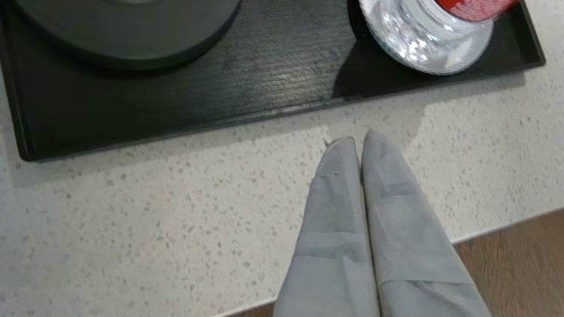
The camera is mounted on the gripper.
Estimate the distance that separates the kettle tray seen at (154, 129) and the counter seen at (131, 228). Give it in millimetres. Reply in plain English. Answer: roughly 59 mm
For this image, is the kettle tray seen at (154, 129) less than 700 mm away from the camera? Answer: yep
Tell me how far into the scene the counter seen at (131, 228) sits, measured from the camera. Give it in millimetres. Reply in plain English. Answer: Estimated at 281 mm.
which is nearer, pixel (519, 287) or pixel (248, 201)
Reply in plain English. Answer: Pixel (248, 201), by the look of it.
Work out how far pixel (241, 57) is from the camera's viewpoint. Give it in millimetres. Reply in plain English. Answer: Its depth is about 322 mm.
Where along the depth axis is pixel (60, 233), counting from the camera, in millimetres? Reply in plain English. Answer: It's roughly 272 mm from the lens.
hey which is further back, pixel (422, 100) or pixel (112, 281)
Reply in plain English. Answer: That's pixel (422, 100).
